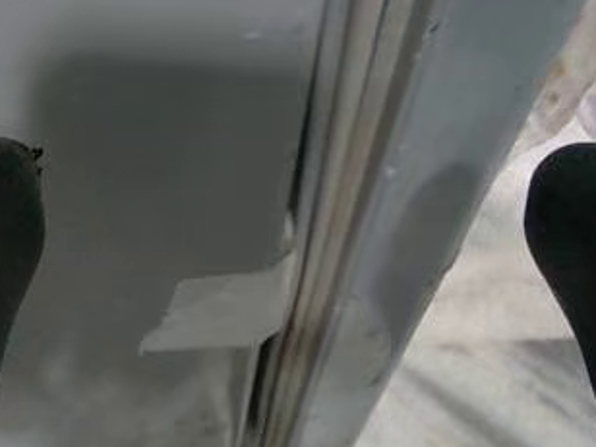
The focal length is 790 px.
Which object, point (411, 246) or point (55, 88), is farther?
point (411, 246)

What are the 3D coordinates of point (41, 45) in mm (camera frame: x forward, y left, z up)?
(111, 37, 26)

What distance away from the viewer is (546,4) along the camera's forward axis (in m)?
0.106

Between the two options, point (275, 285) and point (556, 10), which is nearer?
point (556, 10)

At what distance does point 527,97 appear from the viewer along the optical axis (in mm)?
121

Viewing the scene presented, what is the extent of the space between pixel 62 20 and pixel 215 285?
0.071 meters

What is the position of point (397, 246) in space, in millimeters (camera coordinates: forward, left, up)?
(151, -18, -4)

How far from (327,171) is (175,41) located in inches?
1.48

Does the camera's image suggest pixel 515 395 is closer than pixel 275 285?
No

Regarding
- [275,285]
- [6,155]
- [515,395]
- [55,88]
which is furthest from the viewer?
[515,395]

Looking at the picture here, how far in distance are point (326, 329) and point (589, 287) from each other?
0.098 metres

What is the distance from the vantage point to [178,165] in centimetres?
12.9

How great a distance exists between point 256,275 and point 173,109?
0.051m

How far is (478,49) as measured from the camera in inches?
4.24

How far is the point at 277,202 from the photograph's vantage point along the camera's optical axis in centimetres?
14.1

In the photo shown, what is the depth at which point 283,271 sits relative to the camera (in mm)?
161

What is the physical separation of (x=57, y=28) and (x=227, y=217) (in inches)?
1.87

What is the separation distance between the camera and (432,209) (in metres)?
0.141

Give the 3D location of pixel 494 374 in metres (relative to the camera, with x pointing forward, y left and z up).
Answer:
(0.902, -0.212, -0.162)

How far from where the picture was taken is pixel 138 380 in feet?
0.658

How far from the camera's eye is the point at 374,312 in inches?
7.05

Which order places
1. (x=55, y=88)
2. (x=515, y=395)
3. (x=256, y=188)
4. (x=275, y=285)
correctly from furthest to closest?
1. (x=515, y=395)
2. (x=275, y=285)
3. (x=256, y=188)
4. (x=55, y=88)
